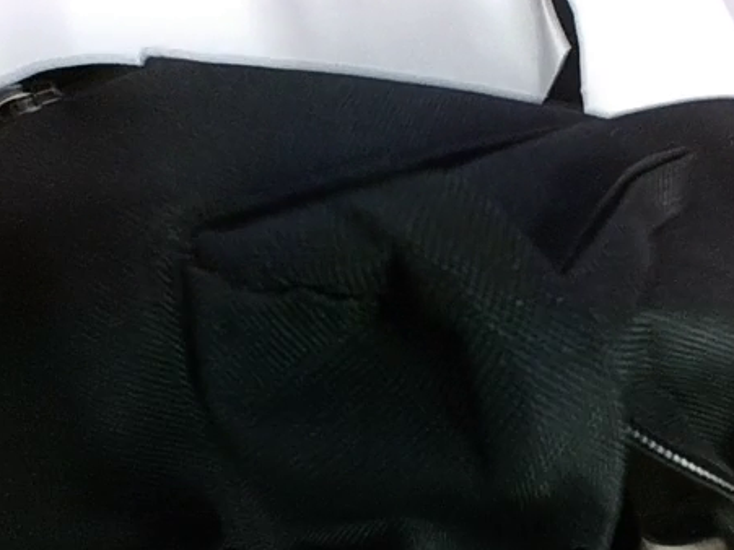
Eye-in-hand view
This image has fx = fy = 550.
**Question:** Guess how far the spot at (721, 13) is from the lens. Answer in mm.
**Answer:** 389 mm

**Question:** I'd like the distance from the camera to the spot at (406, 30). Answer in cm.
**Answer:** 25.5 cm

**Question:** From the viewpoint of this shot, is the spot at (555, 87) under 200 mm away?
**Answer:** no

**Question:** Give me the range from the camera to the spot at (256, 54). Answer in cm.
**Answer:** 22.5 cm

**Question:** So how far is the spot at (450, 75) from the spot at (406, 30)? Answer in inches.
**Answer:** 1.2 in

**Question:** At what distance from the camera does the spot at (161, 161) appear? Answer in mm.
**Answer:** 100 mm

